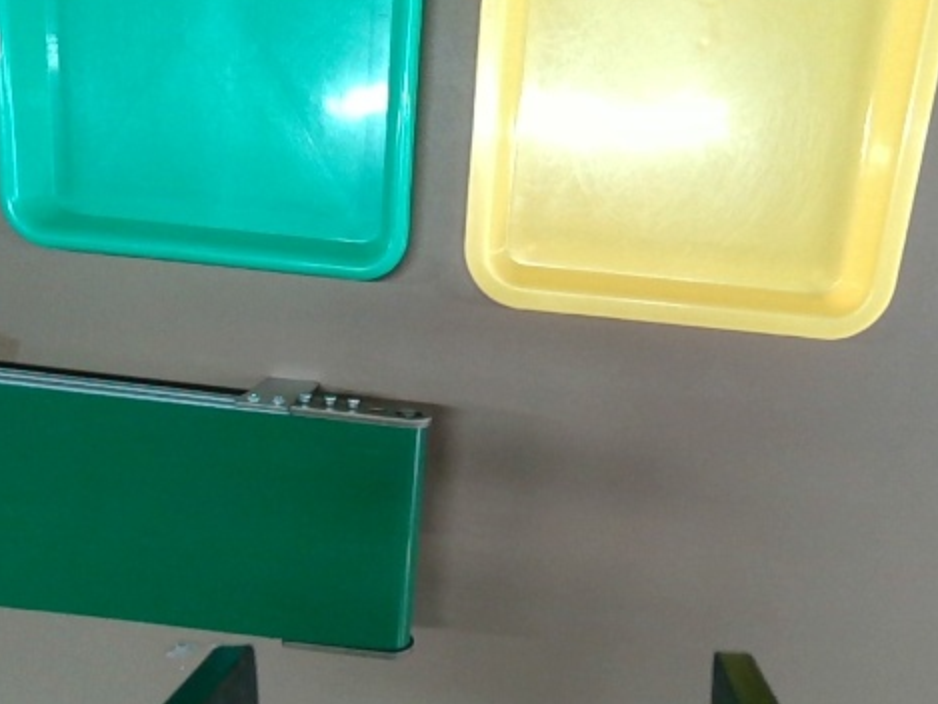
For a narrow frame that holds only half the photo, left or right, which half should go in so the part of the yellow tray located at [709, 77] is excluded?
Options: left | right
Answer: left
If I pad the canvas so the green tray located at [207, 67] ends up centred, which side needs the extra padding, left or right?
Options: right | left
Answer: left
